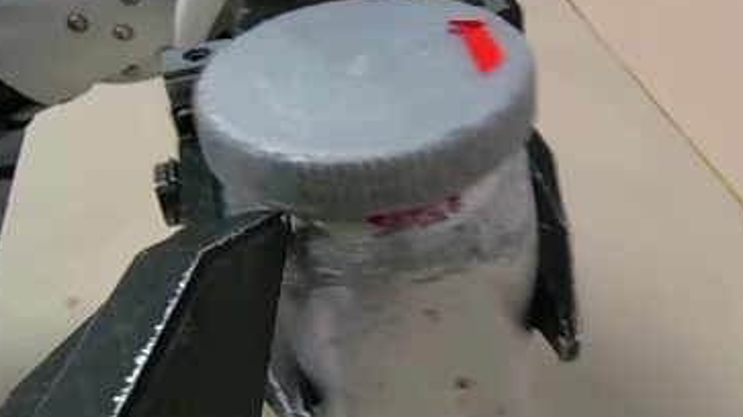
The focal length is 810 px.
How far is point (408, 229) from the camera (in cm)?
10.6
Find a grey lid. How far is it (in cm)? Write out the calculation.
Position in the image: (351, 109)
Endpoints: (198, 134), (535, 78)
Size in pixels = √((535 − 198)² + (134 − 78)²) = 342 px
Real size ≈ 4.6 cm
Depth = focal length × real size ÷ size in pixels = 810 × 4.6 ÷ 342 = 10.9 cm
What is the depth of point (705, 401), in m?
0.339
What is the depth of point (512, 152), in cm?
10.8
